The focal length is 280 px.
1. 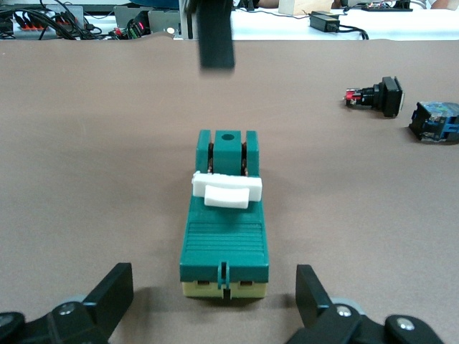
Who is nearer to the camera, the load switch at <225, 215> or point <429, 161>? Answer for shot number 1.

The load switch at <225, 215>, I think.

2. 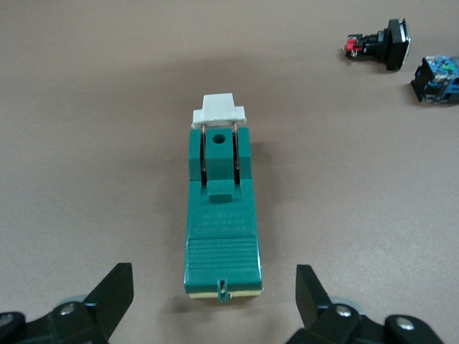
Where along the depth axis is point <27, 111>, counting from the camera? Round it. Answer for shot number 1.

That's 0.33 m.

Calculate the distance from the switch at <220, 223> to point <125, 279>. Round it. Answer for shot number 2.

~0.06 m

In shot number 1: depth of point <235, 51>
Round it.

That's 0.56 m.

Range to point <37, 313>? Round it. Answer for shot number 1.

About 0.14 m.

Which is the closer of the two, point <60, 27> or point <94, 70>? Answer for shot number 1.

Point <94, 70> is in front.

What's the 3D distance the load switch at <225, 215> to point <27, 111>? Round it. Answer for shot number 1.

It's about 0.31 m.

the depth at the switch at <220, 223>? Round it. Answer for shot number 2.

Roughly 0.17 m from the viewpoint.

